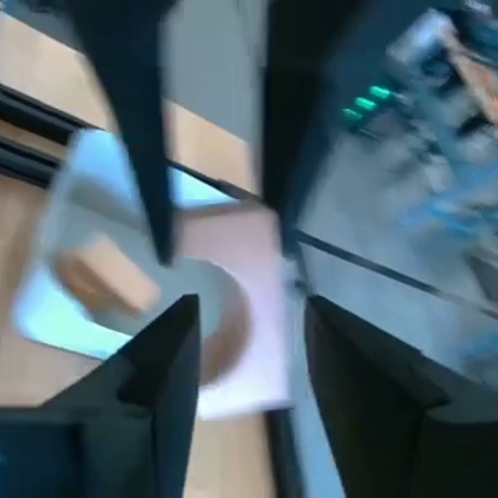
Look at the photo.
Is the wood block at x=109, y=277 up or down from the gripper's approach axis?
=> down
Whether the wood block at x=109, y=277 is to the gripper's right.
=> no
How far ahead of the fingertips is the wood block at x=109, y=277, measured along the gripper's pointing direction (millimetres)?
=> 183mm
